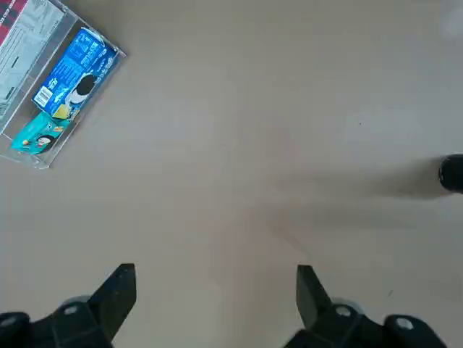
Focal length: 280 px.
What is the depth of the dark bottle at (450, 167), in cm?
60.5
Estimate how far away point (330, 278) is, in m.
0.65
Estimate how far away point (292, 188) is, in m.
0.63
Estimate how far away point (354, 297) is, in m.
0.65
